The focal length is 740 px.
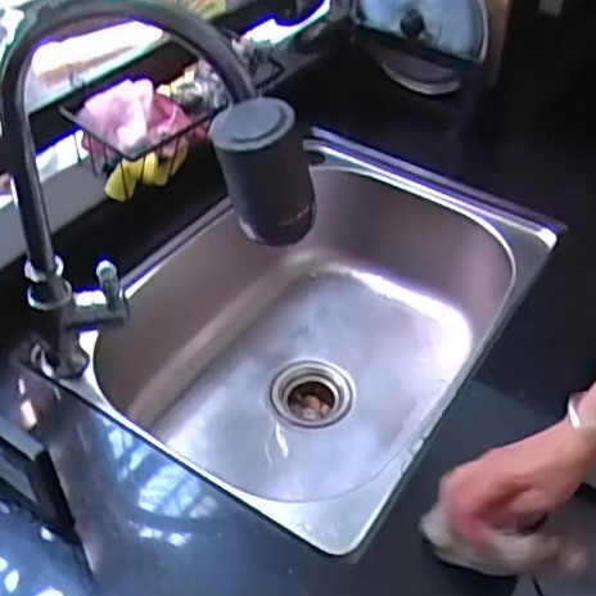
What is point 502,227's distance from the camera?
0.964m

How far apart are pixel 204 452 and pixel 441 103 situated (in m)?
0.635

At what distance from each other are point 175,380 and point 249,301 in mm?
149

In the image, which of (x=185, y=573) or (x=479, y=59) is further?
(x=479, y=59)

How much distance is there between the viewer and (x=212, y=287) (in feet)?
3.188

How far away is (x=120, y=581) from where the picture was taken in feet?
2.007

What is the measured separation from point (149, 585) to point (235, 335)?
0.455m

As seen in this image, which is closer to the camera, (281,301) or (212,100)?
(212,100)

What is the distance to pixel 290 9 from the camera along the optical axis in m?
0.992

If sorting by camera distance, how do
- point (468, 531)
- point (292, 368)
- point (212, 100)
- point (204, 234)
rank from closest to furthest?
1. point (468, 531)
2. point (212, 100)
3. point (204, 234)
4. point (292, 368)

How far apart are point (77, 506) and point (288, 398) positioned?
40.0cm

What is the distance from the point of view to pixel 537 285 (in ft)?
2.935

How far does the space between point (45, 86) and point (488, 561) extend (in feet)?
2.081

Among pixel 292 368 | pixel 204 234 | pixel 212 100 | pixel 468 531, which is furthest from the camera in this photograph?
pixel 292 368

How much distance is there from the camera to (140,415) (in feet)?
3.247

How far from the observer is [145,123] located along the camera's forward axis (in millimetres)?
737

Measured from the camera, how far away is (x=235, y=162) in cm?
52.6

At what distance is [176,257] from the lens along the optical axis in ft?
3.049

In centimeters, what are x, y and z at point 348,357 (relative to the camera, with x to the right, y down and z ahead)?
(7.3, 8.5, 105.6)

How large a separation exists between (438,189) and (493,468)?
1.741ft

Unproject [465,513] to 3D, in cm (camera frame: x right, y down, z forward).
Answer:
(13.7, 17.5, 60.2)

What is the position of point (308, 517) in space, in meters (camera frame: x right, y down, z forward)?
(0.010, 0.202, 0.683)
